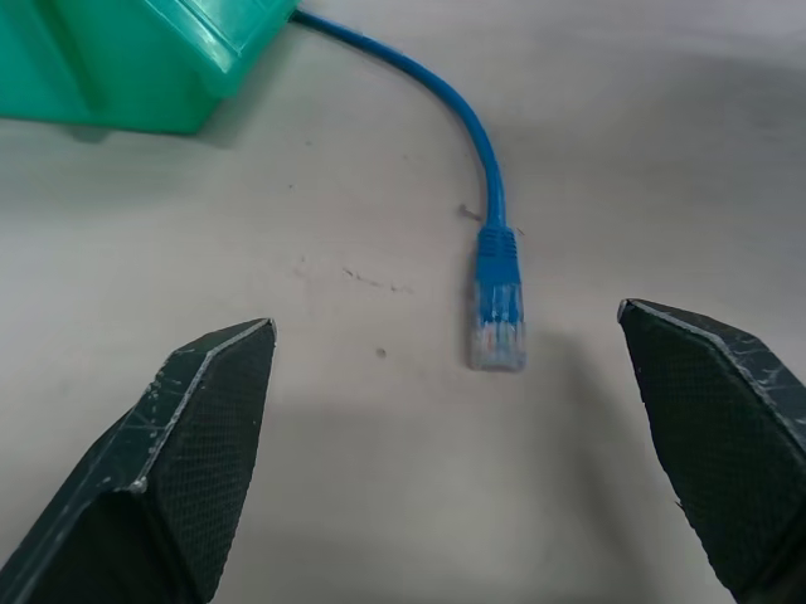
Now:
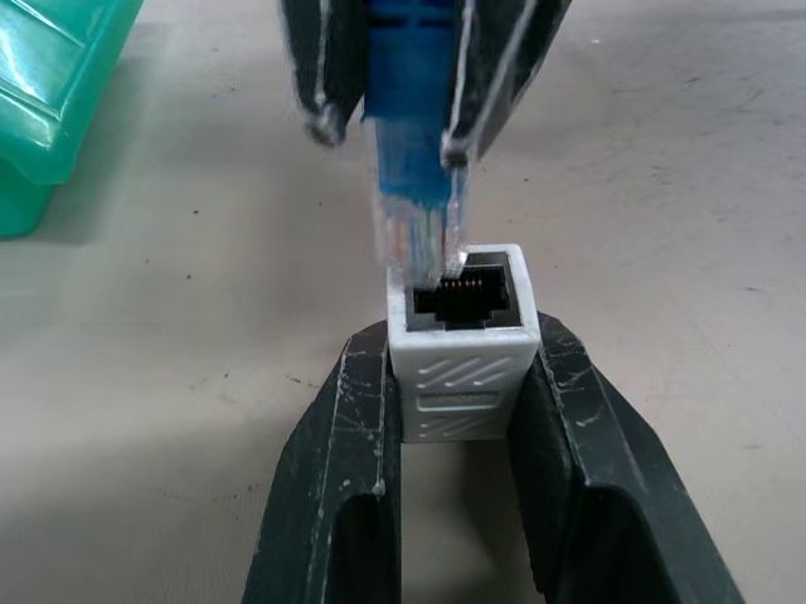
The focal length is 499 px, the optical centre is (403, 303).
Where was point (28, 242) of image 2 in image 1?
[189, 139]
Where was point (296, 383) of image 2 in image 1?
[349, 274]
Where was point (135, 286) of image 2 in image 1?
[255, 184]
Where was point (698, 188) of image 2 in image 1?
[728, 212]
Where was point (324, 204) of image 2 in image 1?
[408, 158]
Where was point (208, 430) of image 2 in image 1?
[278, 288]
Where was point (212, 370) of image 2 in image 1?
[292, 251]
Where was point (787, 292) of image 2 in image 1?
[770, 307]
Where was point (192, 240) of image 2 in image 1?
[303, 163]
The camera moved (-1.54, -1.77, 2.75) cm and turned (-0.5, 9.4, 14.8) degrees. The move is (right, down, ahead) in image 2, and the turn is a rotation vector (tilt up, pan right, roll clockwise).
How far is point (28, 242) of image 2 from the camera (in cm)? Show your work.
Match in image 1: (189, 139)
Lens distortion: small
Corrected for the turn = (189, 139) rotated by (0.5, -9.4, -14.8) degrees = (43, 195)
Parallax in y = 195 - 242 = -47 px
Pixels from centre = 195 - 303 = -108 px
Depth = (focal length * move down - pixels from centre * move ahead) / parallax = (499 * (-1.77) - (-108) * 2.75) / (-47) = (-883.23 - (-297)) / (-47) = -586.23 / (-47) = 12.5 cm
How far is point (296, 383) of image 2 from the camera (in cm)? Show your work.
Match in image 1: (349, 274)
Lens distortion: small
Corrected for the turn = (349, 274) rotated by (0.5, -9.4, -14.8) degrees = (258, 295)
Parallax in y = 295 - 383 = -88 px
Pixels from centre = 295 - 303 = -8 px
Depth = (focal length * move down - pixels from centre * move ahead) / parallax = (499 * (-1.77) - (-8) * 2.75) / (-88) = (-883.23 - (-22)) / (-88) = -861.23 / (-88) = 9.8 cm
